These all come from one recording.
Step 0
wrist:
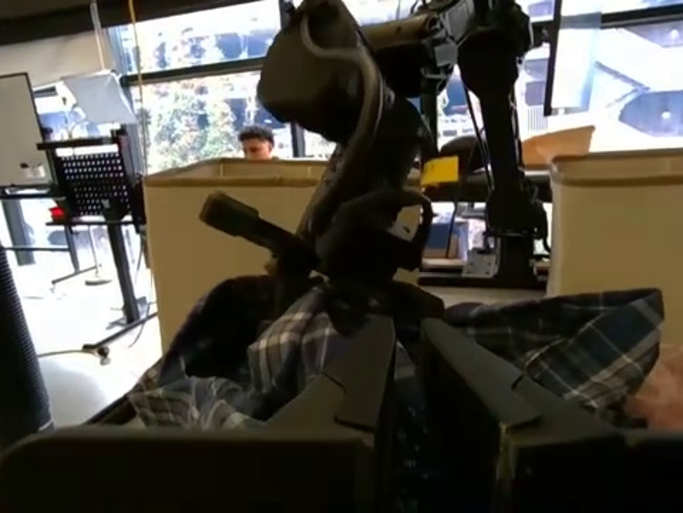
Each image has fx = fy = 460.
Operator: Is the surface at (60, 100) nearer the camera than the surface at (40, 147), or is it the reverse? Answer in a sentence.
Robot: From the camera's viewpoint, the closer of the surface at (60, 100) and the surface at (40, 147) is the surface at (40, 147).
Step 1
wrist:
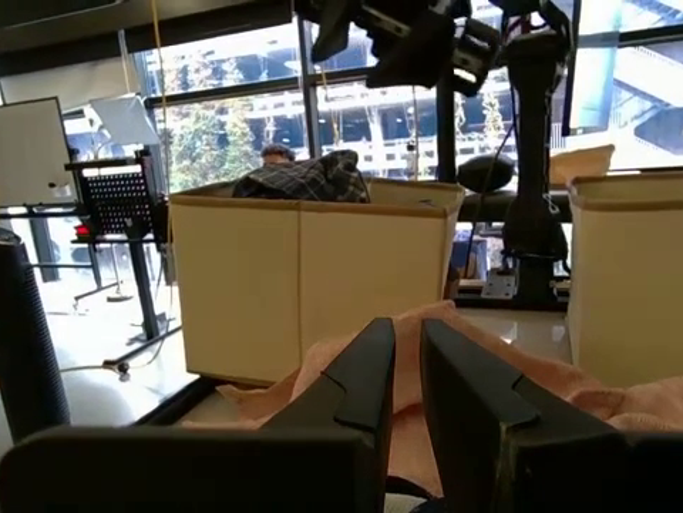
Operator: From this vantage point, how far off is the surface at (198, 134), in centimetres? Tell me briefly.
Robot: The depth at the surface at (198, 134) is 350cm.
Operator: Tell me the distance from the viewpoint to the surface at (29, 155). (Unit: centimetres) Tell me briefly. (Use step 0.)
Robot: The surface at (29, 155) lies at roughly 307cm from the camera.
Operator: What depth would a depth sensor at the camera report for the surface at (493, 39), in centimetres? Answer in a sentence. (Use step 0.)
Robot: The distance between the lens and the surface at (493, 39) is 51cm.
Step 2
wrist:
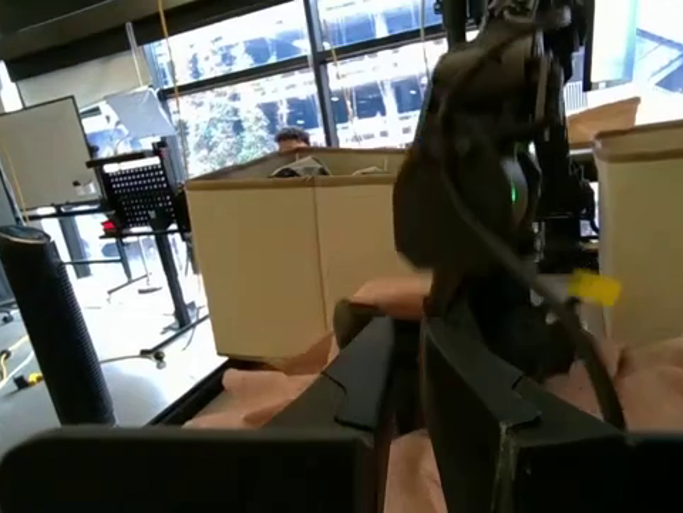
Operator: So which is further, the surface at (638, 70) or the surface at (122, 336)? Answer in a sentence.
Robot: Given the surface at (638, 70) and the surface at (122, 336), the farther one from the lens is the surface at (122, 336).
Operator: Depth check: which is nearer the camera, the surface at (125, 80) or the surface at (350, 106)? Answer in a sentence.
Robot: Between the surface at (350, 106) and the surface at (125, 80), the nearer to the camera turns out to be the surface at (350, 106).
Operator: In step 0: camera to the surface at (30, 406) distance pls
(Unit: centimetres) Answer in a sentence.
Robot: By my estimate, the surface at (30, 406) is 128cm from the camera.
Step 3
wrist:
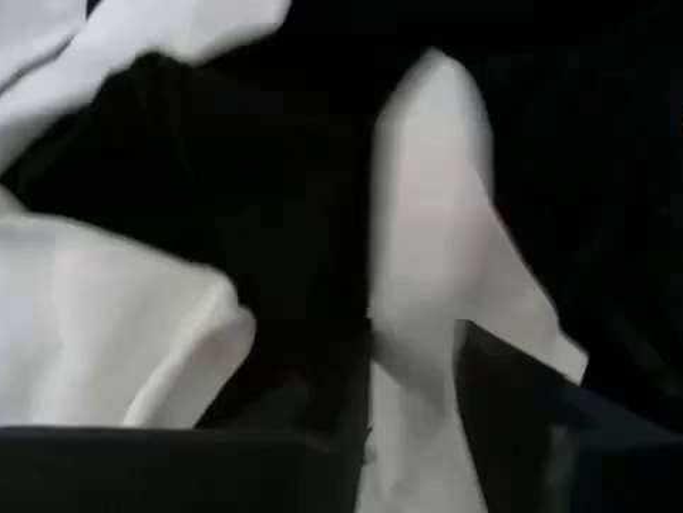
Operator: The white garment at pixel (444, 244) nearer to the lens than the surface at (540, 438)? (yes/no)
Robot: no
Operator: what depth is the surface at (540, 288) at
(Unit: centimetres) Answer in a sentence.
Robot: The camera sees the surface at (540, 288) at a depth of 13cm.
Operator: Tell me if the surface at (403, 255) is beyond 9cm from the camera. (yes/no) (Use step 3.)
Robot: yes
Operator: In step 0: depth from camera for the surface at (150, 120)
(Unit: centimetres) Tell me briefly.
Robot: The surface at (150, 120) lies at roughly 347cm from the camera.
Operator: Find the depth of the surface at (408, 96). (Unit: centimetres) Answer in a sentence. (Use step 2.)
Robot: Along the camera's viewing axis, the surface at (408, 96) is 300cm out.
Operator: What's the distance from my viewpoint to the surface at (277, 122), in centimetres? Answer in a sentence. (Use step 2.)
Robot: The surface at (277, 122) has a depth from the camera of 335cm.
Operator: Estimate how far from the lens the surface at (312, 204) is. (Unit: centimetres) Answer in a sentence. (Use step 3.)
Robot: The distance from the camera to the surface at (312, 204) is 13cm.
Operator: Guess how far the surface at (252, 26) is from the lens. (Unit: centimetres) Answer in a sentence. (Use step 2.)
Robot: The camera sees the surface at (252, 26) at a depth of 324cm.
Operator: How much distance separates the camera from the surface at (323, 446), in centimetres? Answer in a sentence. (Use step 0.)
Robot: The estimated depth of the surface at (323, 446) from the camera is 3cm.
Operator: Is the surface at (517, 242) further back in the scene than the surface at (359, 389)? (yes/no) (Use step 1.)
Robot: yes
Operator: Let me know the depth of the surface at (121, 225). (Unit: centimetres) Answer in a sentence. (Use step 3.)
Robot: By my estimate, the surface at (121, 225) is 13cm from the camera.
